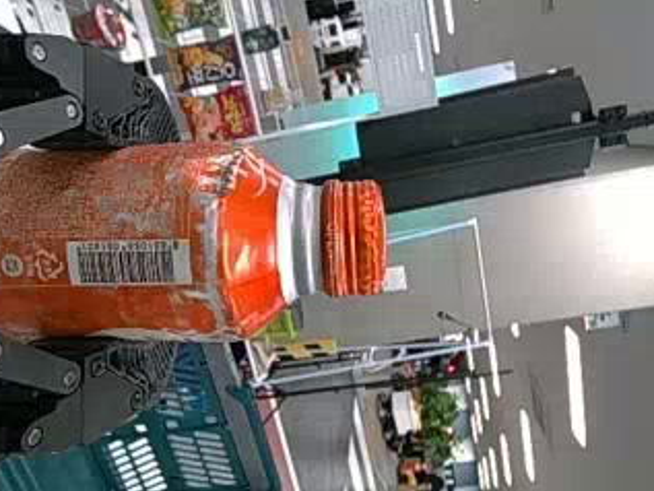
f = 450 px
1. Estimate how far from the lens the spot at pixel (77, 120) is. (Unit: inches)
It's 5.0 inches away.
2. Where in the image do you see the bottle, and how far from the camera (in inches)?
(139, 236), 5.0 inches
